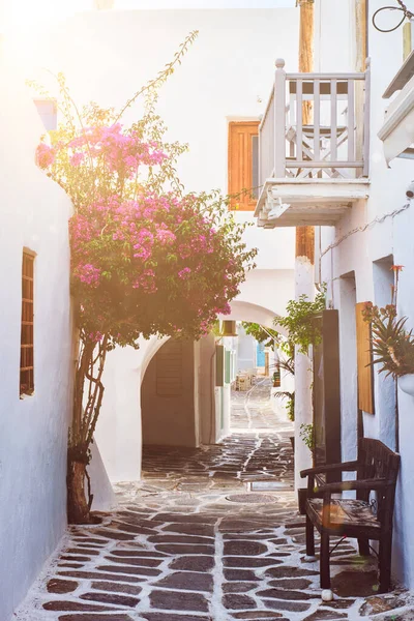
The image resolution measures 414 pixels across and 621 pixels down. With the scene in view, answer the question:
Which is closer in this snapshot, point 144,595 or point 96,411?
point 144,595

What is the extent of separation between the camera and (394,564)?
21.9 feet

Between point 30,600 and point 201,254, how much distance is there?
4055 mm

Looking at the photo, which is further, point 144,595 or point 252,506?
point 252,506

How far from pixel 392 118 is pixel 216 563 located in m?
4.82

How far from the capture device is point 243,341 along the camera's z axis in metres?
57.8

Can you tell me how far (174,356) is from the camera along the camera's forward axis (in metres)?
19.4

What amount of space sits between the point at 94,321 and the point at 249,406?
26647 millimetres

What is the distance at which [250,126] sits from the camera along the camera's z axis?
13273 millimetres

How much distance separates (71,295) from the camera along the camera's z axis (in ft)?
29.6

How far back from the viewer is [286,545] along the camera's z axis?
27.7 ft

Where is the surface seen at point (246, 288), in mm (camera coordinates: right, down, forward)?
(696, -389, 13766)

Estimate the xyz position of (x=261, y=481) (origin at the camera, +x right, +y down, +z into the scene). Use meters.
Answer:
(0.93, 2.92, 13.41)

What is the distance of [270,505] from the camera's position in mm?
11195

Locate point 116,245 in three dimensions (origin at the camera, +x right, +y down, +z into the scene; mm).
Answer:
(-957, -683, 8320)

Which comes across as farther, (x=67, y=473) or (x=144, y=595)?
(x=67, y=473)

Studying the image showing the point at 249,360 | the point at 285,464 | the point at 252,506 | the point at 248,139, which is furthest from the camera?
the point at 249,360

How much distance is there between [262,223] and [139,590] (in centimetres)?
470

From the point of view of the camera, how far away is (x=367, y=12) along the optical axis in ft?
26.7

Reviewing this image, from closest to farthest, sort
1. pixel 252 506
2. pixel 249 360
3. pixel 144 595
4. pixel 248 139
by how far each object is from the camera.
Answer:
pixel 144 595 < pixel 252 506 < pixel 248 139 < pixel 249 360

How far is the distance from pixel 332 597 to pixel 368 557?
129 centimetres

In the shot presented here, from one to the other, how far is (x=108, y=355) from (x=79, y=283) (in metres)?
4.86

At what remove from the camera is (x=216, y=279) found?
8945 mm
